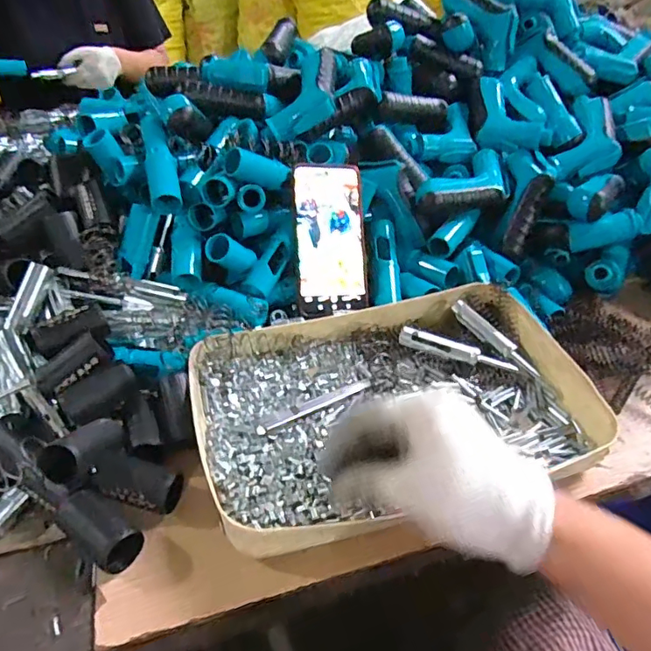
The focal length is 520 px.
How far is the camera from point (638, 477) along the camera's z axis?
44.3 centimetres

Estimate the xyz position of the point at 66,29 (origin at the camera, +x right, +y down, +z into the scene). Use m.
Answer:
(-0.619, -0.709, 1.256)

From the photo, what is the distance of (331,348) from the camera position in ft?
1.756

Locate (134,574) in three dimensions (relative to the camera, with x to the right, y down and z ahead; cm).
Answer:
(-13.7, 17.8, 37.6)

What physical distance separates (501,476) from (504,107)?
55.8 cm

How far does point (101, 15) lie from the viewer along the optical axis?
1229 mm

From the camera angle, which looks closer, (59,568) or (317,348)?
(59,568)

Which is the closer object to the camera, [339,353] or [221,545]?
[221,545]

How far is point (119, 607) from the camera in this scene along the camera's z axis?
1.171ft

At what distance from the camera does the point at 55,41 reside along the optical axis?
4.217 feet

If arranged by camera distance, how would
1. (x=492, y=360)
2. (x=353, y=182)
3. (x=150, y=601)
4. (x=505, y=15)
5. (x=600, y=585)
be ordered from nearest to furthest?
1. (x=600, y=585)
2. (x=150, y=601)
3. (x=492, y=360)
4. (x=353, y=182)
5. (x=505, y=15)

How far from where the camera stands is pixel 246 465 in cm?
39.6

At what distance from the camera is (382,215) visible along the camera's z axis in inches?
24.71

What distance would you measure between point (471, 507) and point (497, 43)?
68.0cm

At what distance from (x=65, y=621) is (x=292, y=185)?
43.3 centimetres

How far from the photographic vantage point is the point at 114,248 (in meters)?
0.542

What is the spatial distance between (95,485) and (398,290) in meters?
0.354

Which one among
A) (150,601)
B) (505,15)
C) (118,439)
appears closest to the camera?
(150,601)

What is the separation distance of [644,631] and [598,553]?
0.042m

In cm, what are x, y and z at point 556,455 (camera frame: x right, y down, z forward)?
(19.3, 10.9, 43.9)

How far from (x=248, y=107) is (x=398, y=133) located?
200 mm

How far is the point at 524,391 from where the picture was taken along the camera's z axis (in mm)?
498

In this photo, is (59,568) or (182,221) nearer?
(59,568)
